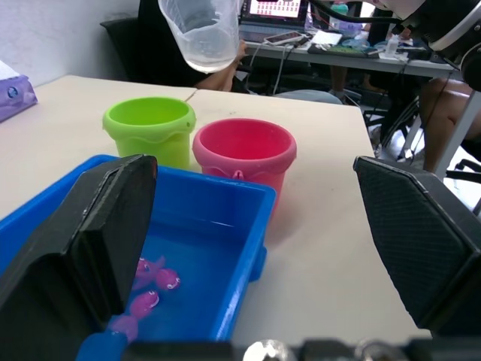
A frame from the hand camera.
Query: What depth does the camera see the pink fish at column 125, row 325 at (cm)? Return JSON.
Result: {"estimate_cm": 21.2}
Query: Find the distance between the cup at column 154, row 127 and the pink bucket at column 254, row 150. [cm] Return JSON.
Result: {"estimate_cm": 12.0}
Query: To grasp the magenta toy fish at column 143, row 304, what opening width is needed (cm)? Return JSON.
Result: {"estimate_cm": 1.6}
